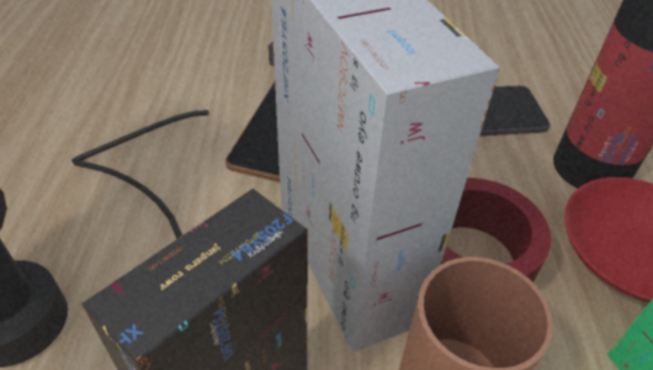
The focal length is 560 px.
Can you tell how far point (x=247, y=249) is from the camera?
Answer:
Approx. 9.5 inches
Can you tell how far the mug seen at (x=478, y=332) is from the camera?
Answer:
Approx. 15.2 inches
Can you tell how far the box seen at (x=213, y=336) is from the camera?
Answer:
Approx. 9.4 inches
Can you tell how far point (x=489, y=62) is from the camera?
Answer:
Approx. 10.0 inches
